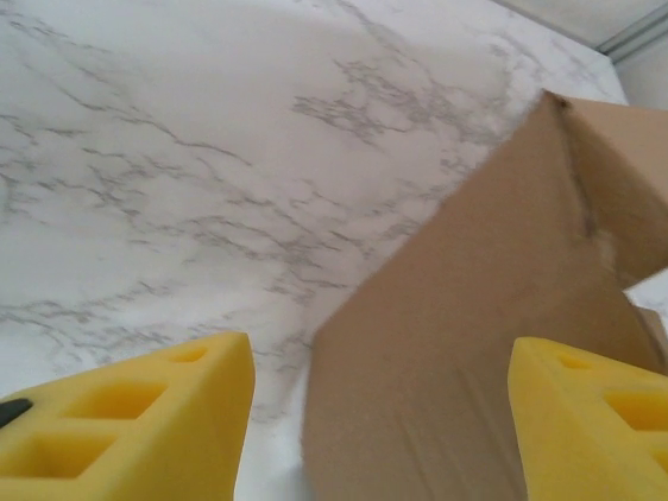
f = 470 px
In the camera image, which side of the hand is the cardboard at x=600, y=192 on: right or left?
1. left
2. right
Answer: 2. right
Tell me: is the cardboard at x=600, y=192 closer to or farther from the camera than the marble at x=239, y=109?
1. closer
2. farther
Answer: 1. closer
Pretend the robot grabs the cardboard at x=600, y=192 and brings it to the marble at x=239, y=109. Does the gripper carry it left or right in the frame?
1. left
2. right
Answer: 1. left
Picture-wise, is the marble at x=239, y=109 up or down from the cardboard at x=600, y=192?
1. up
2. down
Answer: 1. up
